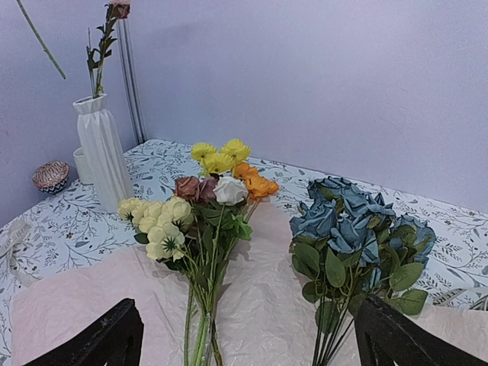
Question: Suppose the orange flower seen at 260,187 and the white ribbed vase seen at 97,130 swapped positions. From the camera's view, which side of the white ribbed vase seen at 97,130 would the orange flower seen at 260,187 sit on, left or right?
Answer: left

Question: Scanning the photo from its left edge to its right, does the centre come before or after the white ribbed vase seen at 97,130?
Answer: after

